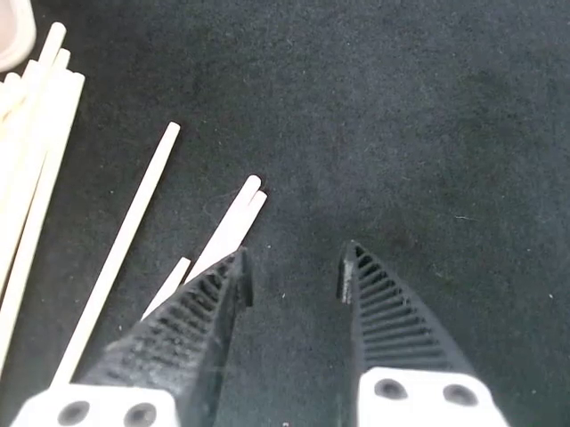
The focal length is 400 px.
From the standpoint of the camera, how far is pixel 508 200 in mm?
164

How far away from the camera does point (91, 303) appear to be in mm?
160

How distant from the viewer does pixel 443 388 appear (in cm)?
7.6

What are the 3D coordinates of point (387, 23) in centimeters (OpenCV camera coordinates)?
(4.8, -8.2, 18.1)

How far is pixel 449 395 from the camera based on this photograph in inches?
3.00

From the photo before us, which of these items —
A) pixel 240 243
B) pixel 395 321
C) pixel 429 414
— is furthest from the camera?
pixel 240 243

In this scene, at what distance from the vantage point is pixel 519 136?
169mm

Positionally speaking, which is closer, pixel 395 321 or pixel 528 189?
pixel 395 321

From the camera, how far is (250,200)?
0.546 ft

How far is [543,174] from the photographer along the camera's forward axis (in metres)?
0.166

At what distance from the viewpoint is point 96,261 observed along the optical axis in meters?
0.165

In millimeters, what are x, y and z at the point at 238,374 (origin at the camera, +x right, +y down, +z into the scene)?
(-16, 64, 155)

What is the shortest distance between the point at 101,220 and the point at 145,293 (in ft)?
0.117

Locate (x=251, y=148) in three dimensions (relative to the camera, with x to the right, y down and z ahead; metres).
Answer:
(-0.012, -0.026, 0.172)

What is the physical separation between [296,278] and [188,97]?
0.091m

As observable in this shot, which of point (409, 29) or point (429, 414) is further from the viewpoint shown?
point (409, 29)

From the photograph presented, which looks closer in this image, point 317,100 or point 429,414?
point 429,414

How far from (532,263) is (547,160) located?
44mm

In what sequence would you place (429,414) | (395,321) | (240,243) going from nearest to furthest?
(429,414) < (395,321) < (240,243)

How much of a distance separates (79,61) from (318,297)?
0.481ft

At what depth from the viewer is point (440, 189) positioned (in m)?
0.166

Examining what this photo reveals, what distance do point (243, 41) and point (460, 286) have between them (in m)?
0.138
